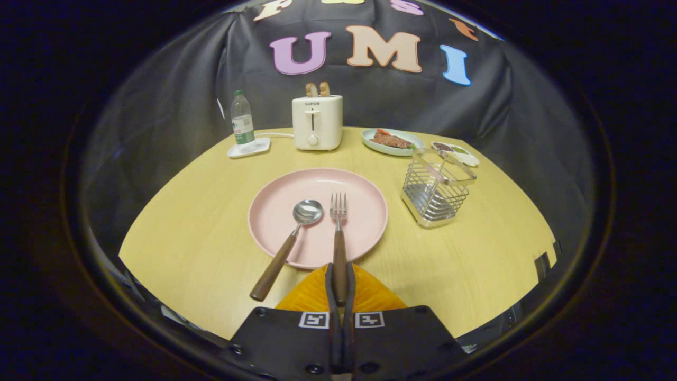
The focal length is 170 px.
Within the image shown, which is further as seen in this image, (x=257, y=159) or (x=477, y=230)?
(x=257, y=159)

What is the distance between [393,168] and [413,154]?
15.4 cm

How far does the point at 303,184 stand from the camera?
1.074 ft

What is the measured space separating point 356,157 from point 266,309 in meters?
0.423

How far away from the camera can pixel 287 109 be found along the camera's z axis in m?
0.718

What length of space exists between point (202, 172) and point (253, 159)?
0.575 feet

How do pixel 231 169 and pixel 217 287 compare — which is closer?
pixel 217 287

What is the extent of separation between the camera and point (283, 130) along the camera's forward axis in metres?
0.645

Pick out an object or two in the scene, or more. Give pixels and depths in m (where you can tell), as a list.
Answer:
- labelled bottle (242, 119): 0.394 m
- wire cutlery holder (436, 193)
- pink plate (365, 196): 0.299 m
- white toaster (317, 123): 0.394 m
- fork (339, 232)
- white tray (249, 147): 0.468 m

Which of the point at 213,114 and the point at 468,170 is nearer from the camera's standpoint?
the point at 468,170

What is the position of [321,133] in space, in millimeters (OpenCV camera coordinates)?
(-55, -188, 416)

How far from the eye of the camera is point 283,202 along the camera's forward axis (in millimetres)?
288

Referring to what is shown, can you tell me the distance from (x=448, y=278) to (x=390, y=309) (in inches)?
6.55

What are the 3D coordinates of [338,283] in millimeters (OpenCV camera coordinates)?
(-3, 73, 113)

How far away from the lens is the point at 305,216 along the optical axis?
0.255 metres

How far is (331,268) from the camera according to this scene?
13.4 cm

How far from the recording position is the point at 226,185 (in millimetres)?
338

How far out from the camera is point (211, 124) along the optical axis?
682mm
